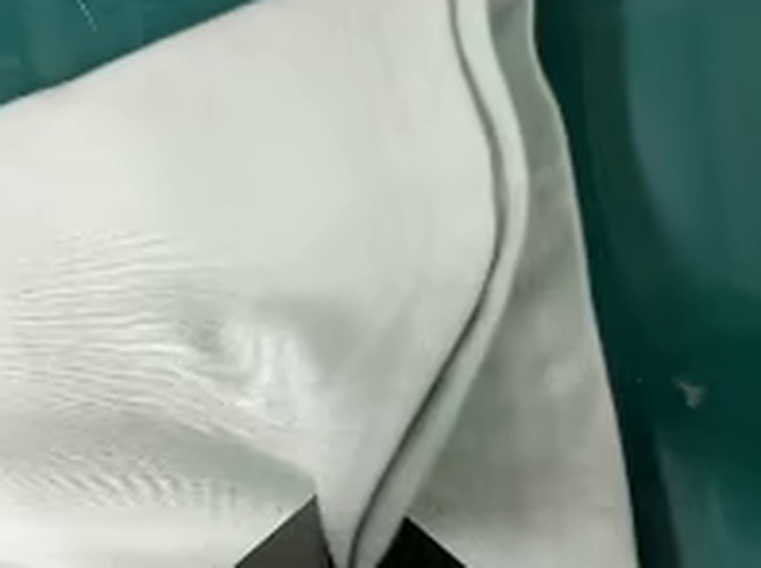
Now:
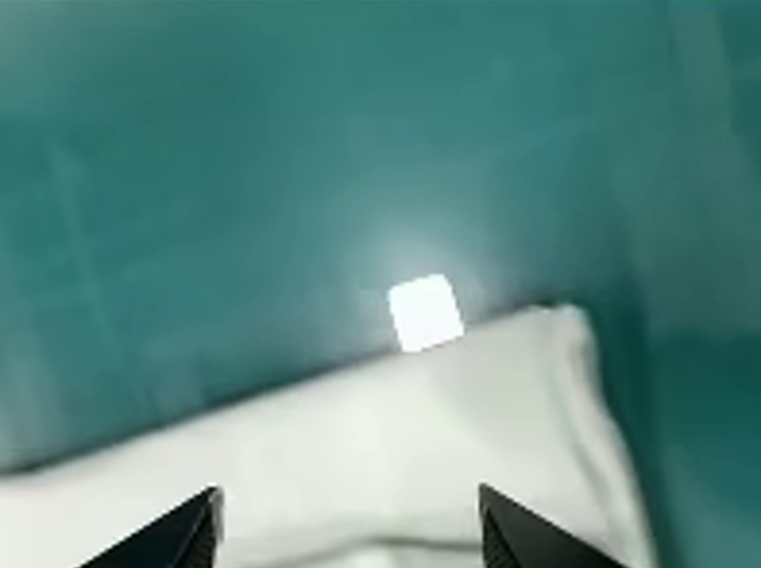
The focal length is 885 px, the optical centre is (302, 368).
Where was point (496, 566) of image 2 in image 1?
on the gripper
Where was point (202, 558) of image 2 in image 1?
on the gripper
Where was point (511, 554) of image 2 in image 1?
on the gripper
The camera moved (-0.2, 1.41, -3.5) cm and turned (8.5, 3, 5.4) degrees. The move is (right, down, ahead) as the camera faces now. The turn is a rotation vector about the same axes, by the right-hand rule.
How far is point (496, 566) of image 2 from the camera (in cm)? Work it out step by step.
Same point in image 1: it moves with the camera, so can't triangulate
Estimated depth ~ 18.0 cm
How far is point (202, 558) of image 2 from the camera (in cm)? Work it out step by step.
Same point in image 1: it moves with the camera, so can't triangulate
Estimated depth ~ 18.1 cm
